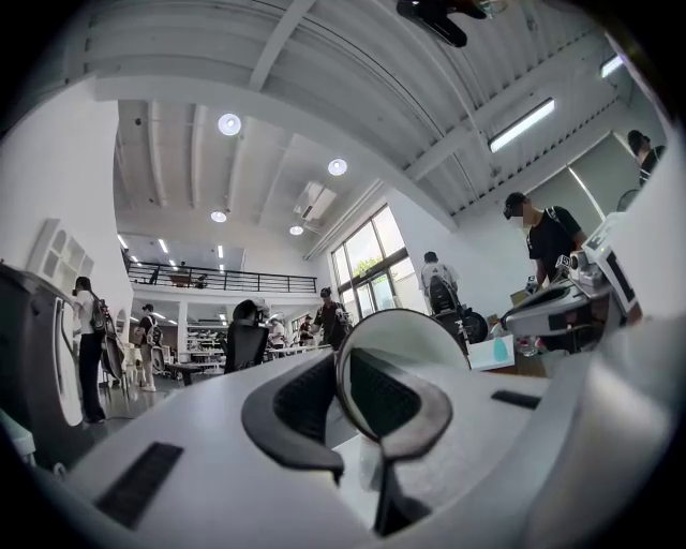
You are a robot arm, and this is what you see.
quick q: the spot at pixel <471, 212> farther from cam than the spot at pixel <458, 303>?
Yes
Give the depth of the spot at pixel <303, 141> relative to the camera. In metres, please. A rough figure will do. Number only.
4.0
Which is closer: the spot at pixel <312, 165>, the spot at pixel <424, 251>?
spot at pixel <424, 251>
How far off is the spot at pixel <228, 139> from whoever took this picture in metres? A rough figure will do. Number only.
3.4
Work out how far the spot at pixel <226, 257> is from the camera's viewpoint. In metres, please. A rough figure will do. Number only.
5.7
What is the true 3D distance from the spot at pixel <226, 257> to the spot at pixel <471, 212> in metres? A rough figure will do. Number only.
8.1
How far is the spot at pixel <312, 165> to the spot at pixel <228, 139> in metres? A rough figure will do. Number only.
2.8
